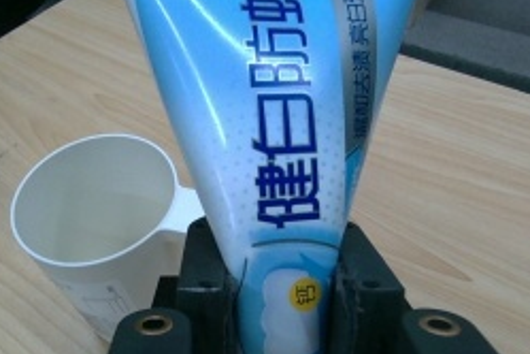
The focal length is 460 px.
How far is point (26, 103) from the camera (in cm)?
40.6
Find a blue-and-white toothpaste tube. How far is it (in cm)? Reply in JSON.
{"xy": [271, 39], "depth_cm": 7.7}
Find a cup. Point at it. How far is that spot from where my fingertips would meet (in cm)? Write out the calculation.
Where the fingertips would meet: pixel (267, 248), depth ≈ 11.2 cm
Cup: pixel (105, 210), depth ≈ 25.0 cm
Ahead = object depth − fingertip depth = 25.0 − 11.2 = 13.8 cm
Right of the fingertips ≈ -7.7 cm
Down from the fingertips ≈ -1.3 cm
Straight-line distance = √(ahead² + right² + down²) = √(13.8² + (-7.7)² + (-1.3)²) = 15.9 cm
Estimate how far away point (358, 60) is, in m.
0.080
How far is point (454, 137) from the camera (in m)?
0.341
